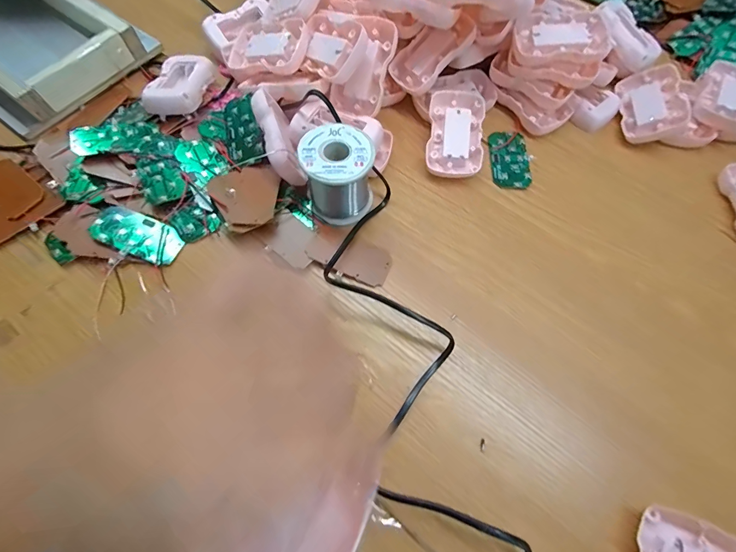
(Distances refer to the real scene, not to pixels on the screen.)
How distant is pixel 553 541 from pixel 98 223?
425 millimetres

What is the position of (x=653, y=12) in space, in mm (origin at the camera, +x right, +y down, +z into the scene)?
(363, -335, 462)

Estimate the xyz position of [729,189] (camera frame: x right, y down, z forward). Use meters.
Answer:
(0.351, -0.084, 0.353)

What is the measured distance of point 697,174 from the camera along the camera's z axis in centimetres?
37.5

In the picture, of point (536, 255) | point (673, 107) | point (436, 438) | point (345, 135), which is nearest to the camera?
point (436, 438)

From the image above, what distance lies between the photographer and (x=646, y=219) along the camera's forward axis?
0.346m

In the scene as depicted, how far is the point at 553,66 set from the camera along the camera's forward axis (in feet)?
1.205

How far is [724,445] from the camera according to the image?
262mm

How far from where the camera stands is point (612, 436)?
0.266 meters

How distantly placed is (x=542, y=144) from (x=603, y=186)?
0.075 metres

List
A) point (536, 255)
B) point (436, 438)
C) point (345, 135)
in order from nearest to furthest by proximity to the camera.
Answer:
1. point (436, 438)
2. point (345, 135)
3. point (536, 255)

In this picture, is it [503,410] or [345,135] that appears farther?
[345,135]

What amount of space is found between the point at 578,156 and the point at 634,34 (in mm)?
152

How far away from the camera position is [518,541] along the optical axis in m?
0.221

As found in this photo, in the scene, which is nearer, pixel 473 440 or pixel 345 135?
pixel 473 440

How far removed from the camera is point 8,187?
0.336 m

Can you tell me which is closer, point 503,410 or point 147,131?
point 503,410

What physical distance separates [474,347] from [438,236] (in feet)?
0.356

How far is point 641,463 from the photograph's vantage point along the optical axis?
257mm

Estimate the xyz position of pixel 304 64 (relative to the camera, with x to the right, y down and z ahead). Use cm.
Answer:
(-6.4, -21.3, 36.5)

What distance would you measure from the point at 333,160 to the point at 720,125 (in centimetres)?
40.1

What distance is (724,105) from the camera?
37.1 cm

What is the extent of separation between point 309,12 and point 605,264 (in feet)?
1.238
